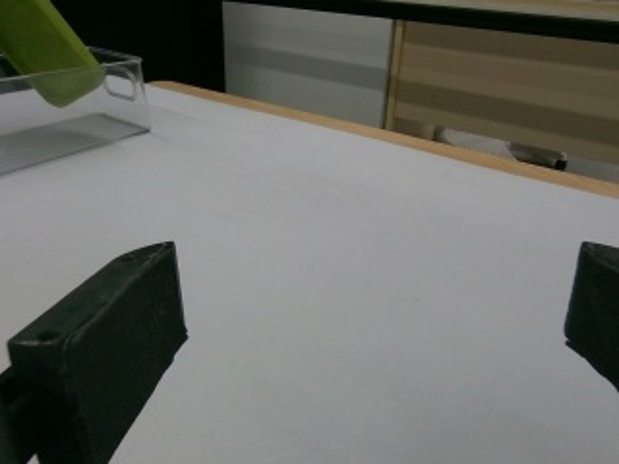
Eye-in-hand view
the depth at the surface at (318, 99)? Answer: 164.3 centimeters
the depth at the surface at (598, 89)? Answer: 113.8 centimeters
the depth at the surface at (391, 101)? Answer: 151.3 centimeters
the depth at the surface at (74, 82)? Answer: 37.8 centimeters
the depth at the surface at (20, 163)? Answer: 36.9 centimeters
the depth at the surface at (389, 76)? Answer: 145.9 centimeters
